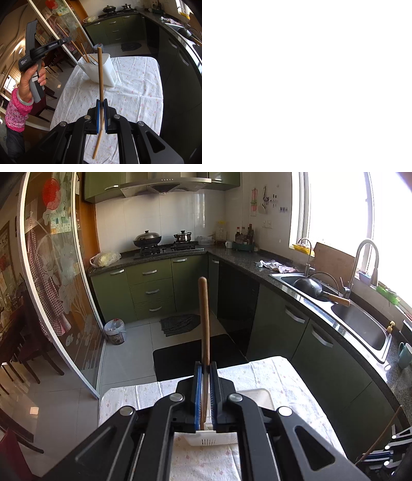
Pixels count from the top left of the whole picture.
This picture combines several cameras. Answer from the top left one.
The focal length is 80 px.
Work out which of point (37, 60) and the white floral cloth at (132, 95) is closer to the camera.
Point (37, 60).

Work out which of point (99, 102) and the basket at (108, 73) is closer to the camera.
Point (99, 102).

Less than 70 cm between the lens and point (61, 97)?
Yep.

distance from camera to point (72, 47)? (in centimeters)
133.0 cm.

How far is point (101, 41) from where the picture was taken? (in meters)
1.763 m.

